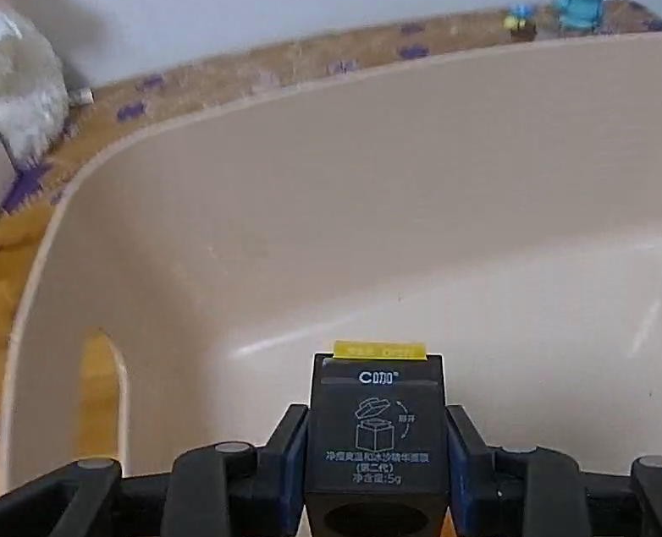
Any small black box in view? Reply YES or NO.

YES.

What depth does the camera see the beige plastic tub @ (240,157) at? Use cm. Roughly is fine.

Approx. 24 cm.

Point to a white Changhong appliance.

I don't see the white Changhong appliance anywhere in the frame.

